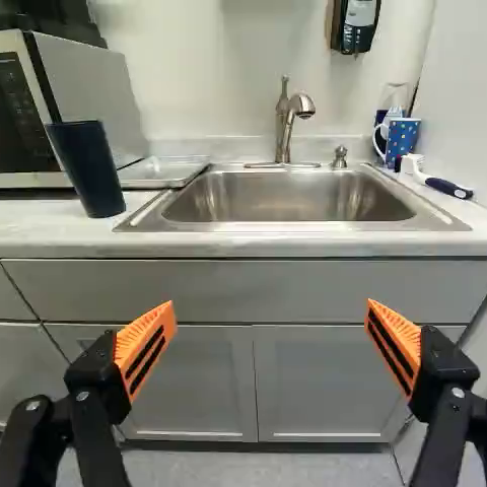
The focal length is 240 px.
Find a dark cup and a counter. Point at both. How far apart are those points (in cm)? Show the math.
Dark cup: at (89, 171), depth ≈ 43.8 cm
Counter: at (25, 229), depth ≈ 45.0 cm
Gap across the image ≈ 16.9 cm
Depth gap = 45.0 - 43.8 = 1.2 cm
Straight-line distance = sqrt(gap across the image^2 + depth gap^2) = sqrt(16.9^2 + 1.2^2) = 16.9 cm
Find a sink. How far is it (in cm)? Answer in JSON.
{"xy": [284, 226], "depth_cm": 43.6}
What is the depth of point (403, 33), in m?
0.71
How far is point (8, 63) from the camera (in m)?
0.43
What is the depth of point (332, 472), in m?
0.78
